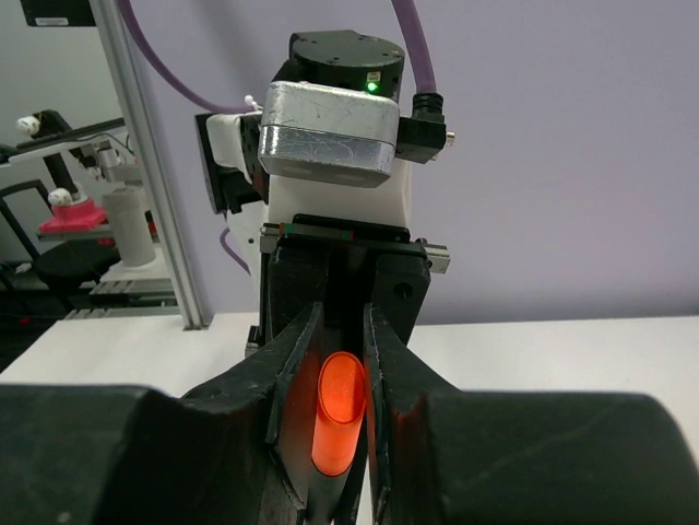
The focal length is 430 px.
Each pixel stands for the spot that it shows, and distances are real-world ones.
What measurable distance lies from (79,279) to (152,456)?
181.7 centimetres

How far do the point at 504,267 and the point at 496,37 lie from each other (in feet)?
1.27

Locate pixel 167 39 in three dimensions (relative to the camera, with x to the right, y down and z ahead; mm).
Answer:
(-277, -318, 615)

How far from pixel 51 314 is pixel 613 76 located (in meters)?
2.91

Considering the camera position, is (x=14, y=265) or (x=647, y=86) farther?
(x=14, y=265)

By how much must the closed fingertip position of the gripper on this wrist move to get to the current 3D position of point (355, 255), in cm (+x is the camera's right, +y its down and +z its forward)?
(0.4, -2.1, 2.3)

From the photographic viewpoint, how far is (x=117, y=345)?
0.79 m

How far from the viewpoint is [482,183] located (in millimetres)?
718

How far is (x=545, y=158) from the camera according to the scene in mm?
699

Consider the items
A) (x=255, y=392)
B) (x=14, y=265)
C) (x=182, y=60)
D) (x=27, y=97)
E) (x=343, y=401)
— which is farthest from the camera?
(x=14, y=265)

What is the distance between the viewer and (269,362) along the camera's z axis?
9.2cm

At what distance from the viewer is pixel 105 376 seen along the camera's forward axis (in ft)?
2.33

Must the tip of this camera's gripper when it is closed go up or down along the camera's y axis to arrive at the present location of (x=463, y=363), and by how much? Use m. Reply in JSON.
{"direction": "down", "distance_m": 0.150}

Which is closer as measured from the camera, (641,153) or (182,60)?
(182,60)

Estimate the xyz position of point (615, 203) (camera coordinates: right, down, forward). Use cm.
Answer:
(44.5, -9.6, 73.7)

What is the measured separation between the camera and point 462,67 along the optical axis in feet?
2.08

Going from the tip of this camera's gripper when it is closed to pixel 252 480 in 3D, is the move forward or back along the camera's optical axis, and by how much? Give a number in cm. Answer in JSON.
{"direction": "back", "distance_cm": 8.9}

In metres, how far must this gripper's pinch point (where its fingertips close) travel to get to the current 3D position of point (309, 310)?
0.02

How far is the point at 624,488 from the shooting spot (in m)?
0.03

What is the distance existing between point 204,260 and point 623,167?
2.449 ft

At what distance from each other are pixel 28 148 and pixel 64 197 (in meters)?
0.55

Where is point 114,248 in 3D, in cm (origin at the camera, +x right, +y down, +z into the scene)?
(-89.1, -3.9, 154.7)

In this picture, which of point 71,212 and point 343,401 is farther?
point 71,212

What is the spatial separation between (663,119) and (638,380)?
1.345 feet

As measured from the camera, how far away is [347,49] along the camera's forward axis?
19.7 cm

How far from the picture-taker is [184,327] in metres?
0.82

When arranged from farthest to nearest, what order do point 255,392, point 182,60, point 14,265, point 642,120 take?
1. point 14,265
2. point 642,120
3. point 182,60
4. point 255,392
